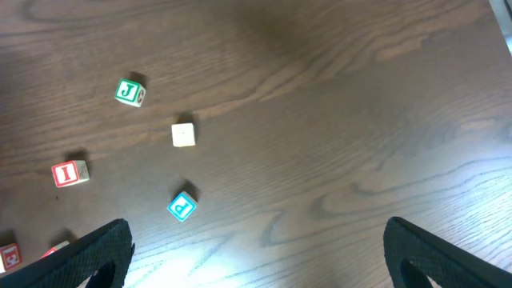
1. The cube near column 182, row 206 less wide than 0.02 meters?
no
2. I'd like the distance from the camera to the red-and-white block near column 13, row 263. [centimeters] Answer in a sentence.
In this image, the depth of the red-and-white block near column 13, row 263 is roughly 35.0 centimeters.
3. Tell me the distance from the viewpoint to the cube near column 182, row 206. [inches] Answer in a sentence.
The z-distance from the camera to the cube near column 182, row 206 is 14.6 inches.
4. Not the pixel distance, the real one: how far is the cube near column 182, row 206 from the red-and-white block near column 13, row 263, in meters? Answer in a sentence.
Going straight from the cube near column 182, row 206 to the red-and-white block near column 13, row 263 covers 0.236 meters.
